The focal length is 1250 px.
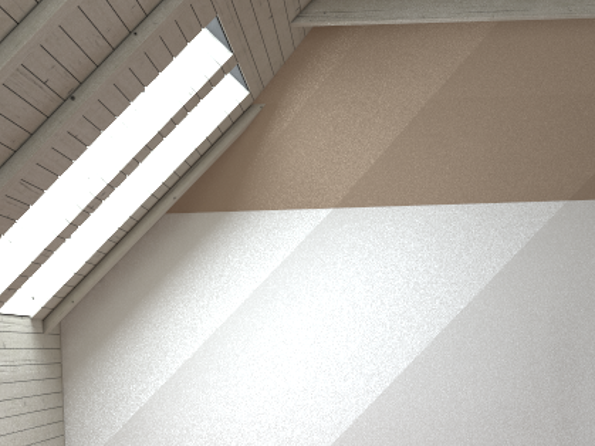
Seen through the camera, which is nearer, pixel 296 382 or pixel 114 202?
pixel 114 202

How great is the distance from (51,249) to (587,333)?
2.31 m

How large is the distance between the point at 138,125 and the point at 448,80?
1390mm

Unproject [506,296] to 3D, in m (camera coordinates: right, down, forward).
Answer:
(0.90, 0.31, 5.33)

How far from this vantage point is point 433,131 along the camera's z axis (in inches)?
205

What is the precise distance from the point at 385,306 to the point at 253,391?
0.68m

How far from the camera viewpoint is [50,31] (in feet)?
9.24

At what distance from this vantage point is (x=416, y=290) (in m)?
5.35

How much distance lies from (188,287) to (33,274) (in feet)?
3.47

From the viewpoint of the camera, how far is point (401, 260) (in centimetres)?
537

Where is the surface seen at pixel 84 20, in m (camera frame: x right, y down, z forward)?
(-0.50, -0.47, 3.05)

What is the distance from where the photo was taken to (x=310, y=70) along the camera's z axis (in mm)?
5081

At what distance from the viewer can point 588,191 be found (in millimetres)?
5331

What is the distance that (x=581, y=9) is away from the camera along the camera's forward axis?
4.60 m

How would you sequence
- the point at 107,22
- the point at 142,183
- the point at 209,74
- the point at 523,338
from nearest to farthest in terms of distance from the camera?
the point at 107,22 < the point at 209,74 < the point at 142,183 < the point at 523,338

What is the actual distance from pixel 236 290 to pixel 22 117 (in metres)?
2.30

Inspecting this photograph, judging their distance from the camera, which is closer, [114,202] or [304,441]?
[114,202]

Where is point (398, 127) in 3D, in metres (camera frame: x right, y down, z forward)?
(0.42, -0.39, 5.20)

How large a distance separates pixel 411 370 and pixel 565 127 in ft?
3.97

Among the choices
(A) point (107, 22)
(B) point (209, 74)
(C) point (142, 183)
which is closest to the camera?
(A) point (107, 22)

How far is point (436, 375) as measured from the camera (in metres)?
5.31

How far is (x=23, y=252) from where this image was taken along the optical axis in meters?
4.31
